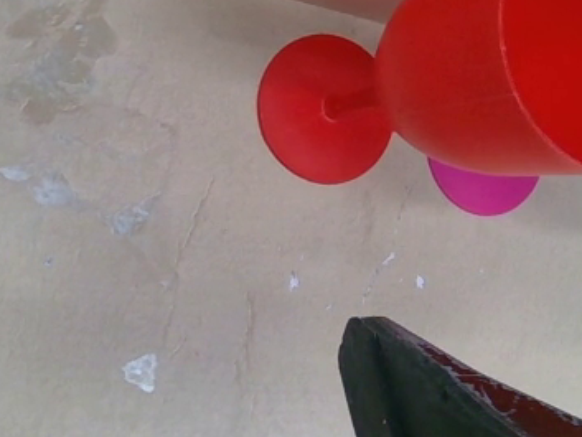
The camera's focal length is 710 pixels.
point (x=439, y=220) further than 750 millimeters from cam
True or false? false
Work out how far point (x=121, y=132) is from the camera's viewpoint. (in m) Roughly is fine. around 0.31 meters
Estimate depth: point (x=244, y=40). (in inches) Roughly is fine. around 13 inches
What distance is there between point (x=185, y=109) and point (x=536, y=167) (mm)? around 168 millimeters
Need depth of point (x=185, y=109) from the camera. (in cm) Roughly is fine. around 33 centimeters
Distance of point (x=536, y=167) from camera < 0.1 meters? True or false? false
